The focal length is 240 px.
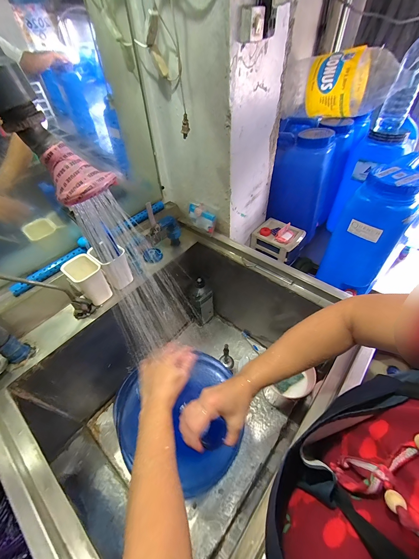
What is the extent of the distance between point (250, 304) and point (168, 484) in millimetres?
785

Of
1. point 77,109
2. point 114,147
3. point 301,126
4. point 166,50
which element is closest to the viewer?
point 166,50

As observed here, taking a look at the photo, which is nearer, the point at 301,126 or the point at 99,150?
the point at 301,126

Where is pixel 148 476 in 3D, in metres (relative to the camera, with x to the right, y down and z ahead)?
(-0.074, 0.238, 0.289)

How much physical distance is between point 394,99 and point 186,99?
0.718 metres

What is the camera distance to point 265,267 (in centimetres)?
68.6

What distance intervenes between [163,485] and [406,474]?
246mm

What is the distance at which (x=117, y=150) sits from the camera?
3.881 feet

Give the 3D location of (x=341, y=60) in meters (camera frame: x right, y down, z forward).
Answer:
(0.438, -0.729, 0.796)

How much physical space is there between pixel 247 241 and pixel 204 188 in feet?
0.943

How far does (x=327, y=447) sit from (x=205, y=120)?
25.62 inches

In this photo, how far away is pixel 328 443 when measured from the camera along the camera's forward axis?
268 mm

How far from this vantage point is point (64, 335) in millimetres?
602

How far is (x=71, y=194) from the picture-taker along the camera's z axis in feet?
0.850

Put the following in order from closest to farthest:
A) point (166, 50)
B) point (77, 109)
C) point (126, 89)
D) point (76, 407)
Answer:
point (166, 50)
point (126, 89)
point (76, 407)
point (77, 109)

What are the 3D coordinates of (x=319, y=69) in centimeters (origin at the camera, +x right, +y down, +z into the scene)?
(37.5, -71.2, 81.1)

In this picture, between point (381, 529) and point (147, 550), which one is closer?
point (381, 529)

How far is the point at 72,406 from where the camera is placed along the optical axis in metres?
0.749

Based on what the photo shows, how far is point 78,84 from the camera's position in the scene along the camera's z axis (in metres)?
1.535

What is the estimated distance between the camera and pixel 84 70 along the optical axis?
5.899 feet

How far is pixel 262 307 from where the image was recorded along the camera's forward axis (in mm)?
1018

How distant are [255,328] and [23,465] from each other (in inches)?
30.81

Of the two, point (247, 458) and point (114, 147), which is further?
point (114, 147)
